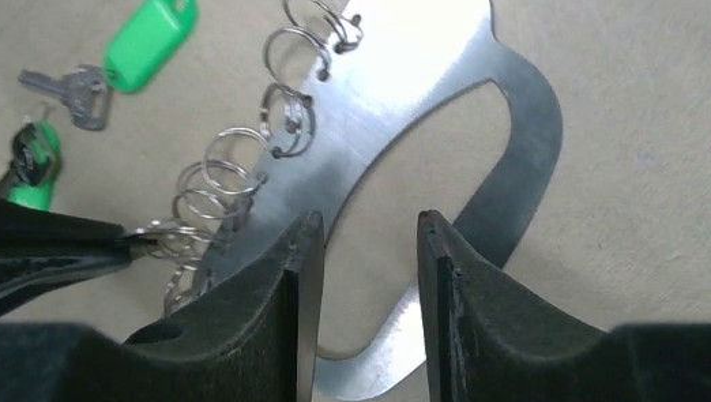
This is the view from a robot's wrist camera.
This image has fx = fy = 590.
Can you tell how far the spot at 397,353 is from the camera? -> 18.8 cm.
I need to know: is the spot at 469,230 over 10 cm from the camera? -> Yes.
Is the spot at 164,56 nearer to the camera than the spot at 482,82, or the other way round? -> The spot at 482,82.
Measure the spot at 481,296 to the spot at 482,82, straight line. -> 9.4 cm.
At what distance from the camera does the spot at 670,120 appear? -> 14.9 cm.
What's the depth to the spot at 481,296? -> 9.0 cm.
